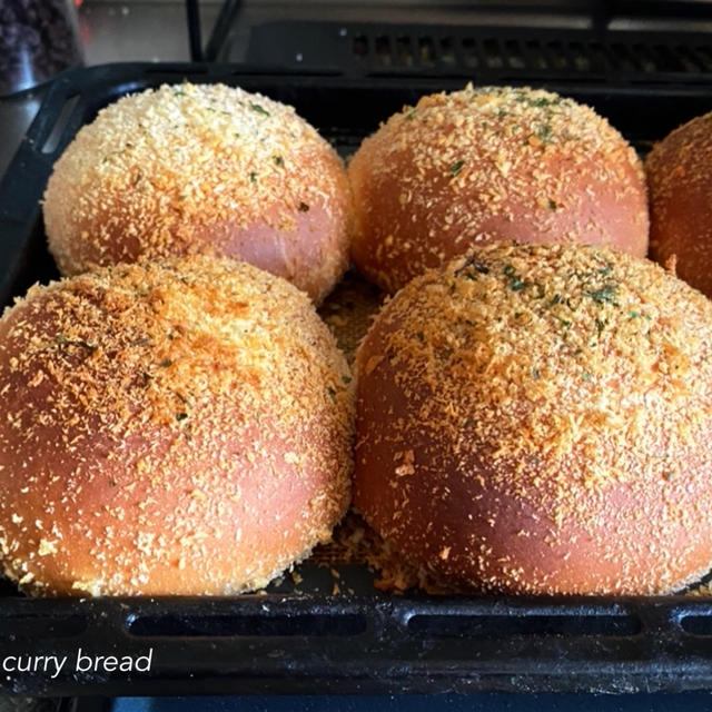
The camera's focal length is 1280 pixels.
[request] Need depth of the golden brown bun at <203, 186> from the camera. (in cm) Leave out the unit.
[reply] 43.2
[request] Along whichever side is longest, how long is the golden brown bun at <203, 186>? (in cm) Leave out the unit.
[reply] 10.3
